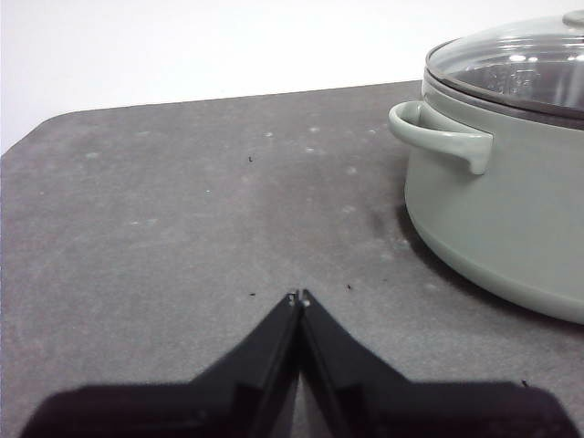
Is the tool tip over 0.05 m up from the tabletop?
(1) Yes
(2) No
1
